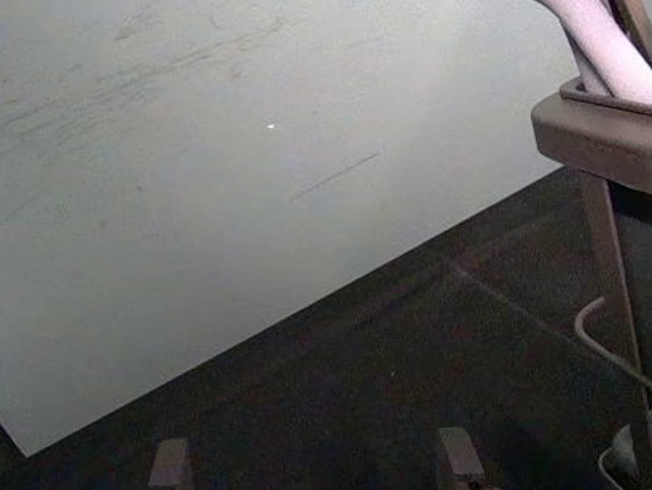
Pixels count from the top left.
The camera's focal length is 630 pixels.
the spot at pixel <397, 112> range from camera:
0.747 m
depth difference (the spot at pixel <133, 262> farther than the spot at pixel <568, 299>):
0.326 m
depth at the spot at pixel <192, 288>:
0.727 m
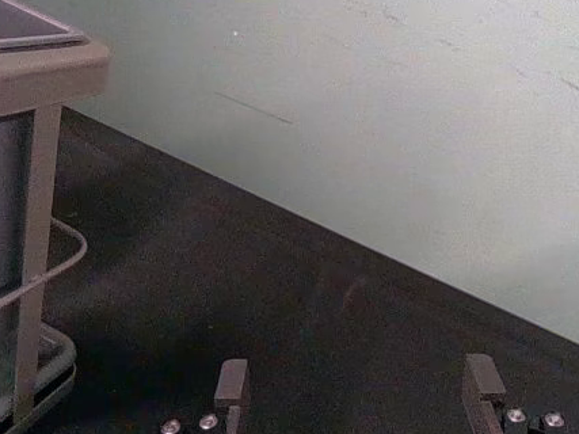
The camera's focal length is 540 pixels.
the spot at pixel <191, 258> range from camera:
0.358 m
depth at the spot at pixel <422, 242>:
0.742 m
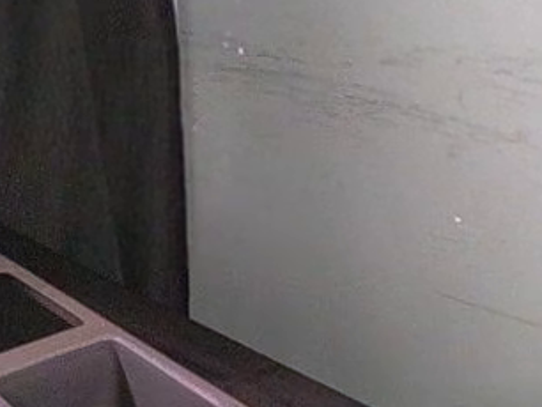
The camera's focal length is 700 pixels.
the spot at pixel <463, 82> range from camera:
0.696 m
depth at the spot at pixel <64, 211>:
0.982 m
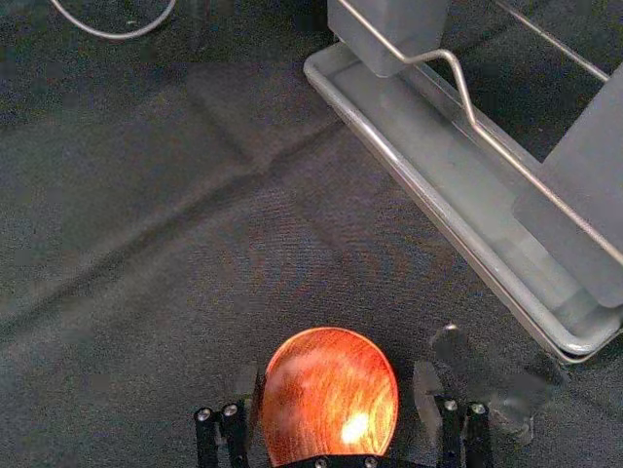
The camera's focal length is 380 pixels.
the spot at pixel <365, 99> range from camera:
0.255 m
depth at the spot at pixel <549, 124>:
0.250 m
